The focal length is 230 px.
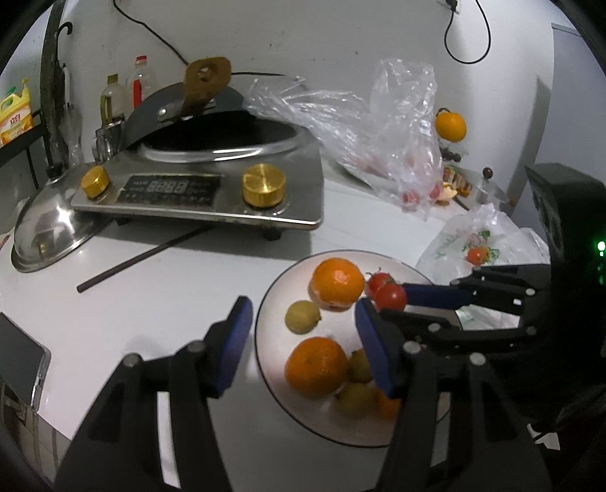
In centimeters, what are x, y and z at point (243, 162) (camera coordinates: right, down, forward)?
(-6.7, -9.5, 25.1)

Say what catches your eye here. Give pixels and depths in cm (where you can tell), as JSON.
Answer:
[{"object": "white round table", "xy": [152, 288], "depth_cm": 19.6}, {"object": "steel lid", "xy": [49, 231]}, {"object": "dark stick", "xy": [131, 262], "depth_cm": 21.4}, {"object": "clear bag", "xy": [379, 133]}]

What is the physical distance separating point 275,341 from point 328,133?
1.134 feet

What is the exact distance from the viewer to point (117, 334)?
14.9 cm

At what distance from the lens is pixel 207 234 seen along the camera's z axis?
0.880ft

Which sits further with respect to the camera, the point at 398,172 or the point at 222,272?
the point at 398,172

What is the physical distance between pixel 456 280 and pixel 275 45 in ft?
2.08

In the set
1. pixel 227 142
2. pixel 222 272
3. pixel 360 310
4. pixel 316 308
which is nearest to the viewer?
pixel 360 310

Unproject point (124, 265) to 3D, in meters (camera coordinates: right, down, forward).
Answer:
(-0.202, 0.024, 0.209)

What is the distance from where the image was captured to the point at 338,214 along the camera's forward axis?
1.107 ft

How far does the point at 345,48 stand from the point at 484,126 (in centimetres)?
56.6

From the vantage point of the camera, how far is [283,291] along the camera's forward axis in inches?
7.30

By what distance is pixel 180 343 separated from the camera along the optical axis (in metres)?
0.16

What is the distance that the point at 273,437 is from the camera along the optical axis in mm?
116

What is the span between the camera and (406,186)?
371mm

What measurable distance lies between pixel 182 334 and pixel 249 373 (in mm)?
66

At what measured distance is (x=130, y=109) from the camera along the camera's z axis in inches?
15.98

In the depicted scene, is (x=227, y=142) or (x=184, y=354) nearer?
(x=184, y=354)
